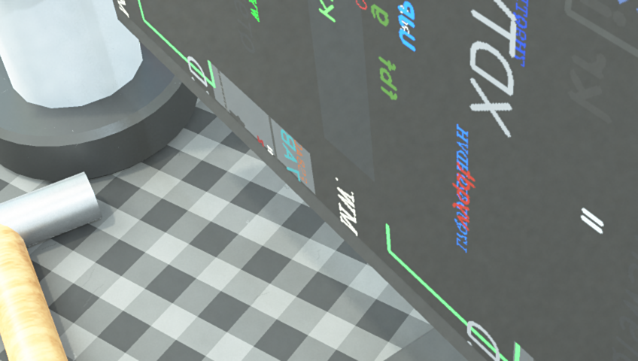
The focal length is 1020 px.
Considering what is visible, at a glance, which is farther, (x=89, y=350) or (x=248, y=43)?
(x=89, y=350)

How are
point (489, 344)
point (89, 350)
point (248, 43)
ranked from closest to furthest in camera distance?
point (489, 344) < point (248, 43) < point (89, 350)

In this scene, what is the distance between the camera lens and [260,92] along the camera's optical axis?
1.236 feet

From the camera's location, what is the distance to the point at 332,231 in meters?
0.540

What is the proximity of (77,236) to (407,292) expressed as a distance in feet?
0.855

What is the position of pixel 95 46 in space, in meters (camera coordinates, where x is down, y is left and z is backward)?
(-0.074, 0.123, -0.559)

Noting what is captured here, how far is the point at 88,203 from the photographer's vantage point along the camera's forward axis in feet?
1.786

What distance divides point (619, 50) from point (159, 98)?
407 mm

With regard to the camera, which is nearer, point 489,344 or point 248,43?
point 489,344

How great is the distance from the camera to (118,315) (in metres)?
0.513

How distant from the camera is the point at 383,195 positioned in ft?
1.076

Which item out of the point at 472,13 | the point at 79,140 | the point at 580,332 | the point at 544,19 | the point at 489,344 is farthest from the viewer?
the point at 79,140

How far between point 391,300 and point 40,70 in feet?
0.758

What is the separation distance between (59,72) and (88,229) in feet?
0.288

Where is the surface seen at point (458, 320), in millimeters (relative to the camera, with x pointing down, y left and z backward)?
(45, -44, -325)

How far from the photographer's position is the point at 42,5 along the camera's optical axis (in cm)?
53.1

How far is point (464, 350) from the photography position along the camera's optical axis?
0.333 m

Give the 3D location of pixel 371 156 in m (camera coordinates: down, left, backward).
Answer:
(-0.007, -0.016, -0.322)

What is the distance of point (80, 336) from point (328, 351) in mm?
124

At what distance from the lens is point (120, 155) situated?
0.577 m

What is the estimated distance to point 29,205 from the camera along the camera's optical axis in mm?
538

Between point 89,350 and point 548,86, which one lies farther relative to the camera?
point 89,350

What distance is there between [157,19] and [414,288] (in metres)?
0.176
